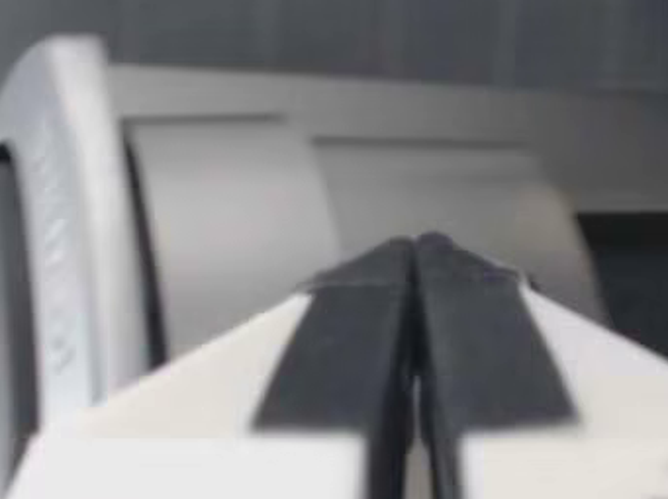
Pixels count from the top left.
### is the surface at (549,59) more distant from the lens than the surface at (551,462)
yes

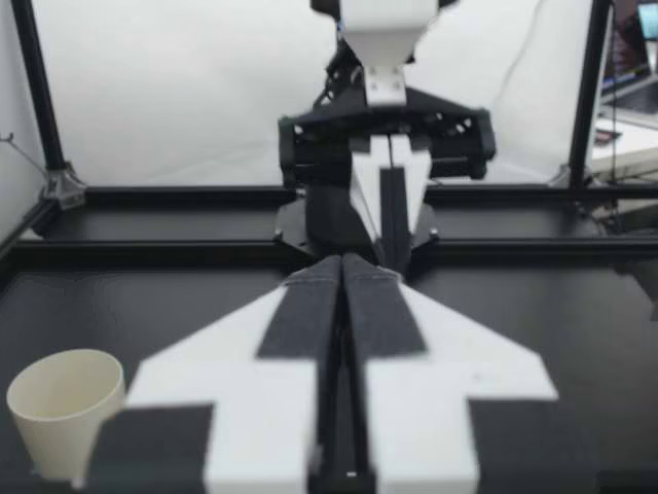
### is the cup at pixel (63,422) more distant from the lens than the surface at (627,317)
no

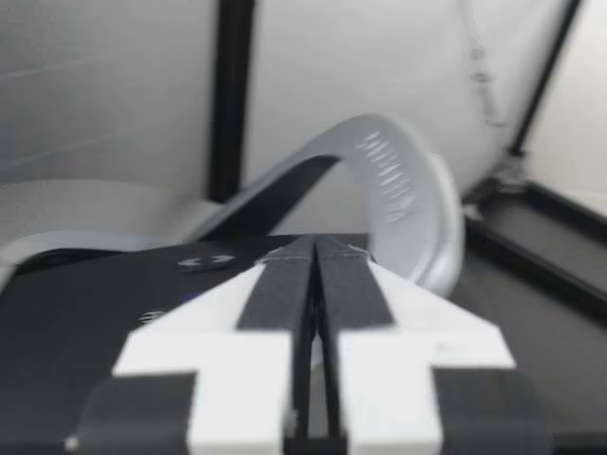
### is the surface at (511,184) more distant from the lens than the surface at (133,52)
yes

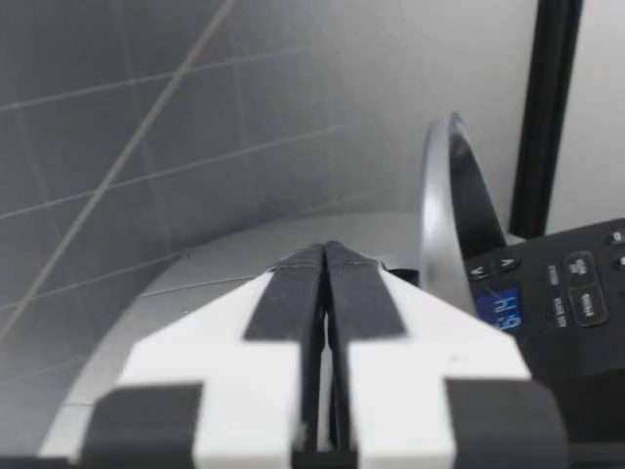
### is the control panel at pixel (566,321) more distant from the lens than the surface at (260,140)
no

